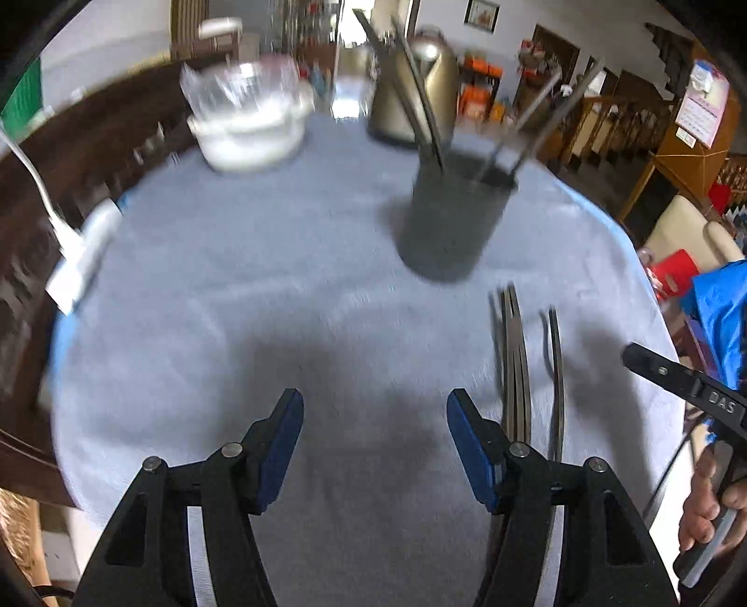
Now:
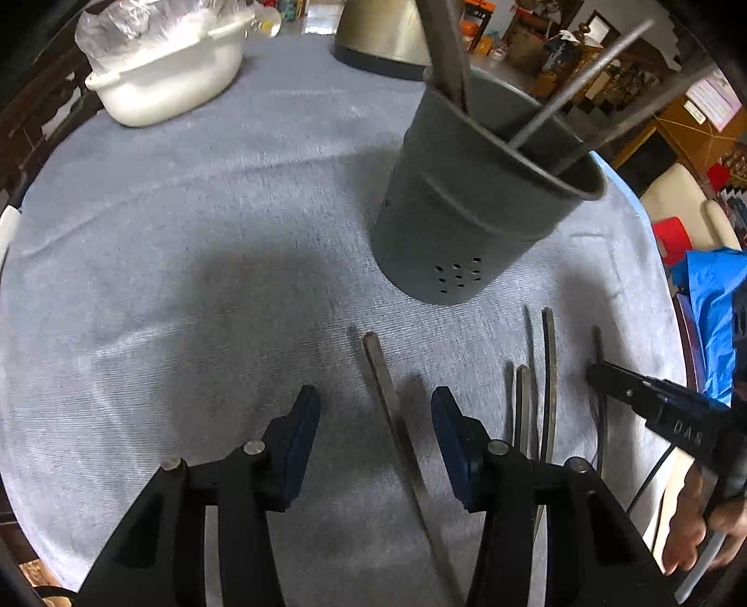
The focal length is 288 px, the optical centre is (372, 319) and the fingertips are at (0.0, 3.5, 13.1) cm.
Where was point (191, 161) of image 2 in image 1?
[270, 201]
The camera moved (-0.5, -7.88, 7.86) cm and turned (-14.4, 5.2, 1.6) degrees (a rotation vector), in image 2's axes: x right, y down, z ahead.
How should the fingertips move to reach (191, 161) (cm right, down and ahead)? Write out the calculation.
Match in image 1: (270, 201)
Lens distortion: too large to triangulate
Estimated depth ≈ 16.8 cm
Right of the camera ≈ -14.3 cm
Down from the camera ≈ -12.5 cm
From the fingertips = (right, down, depth) − fingertips = (-14.3, -12.5, 16.8) − (0.0, 3.5, 13.1) = (-14.3, -16.0, 3.7) cm
Between the fingers? no
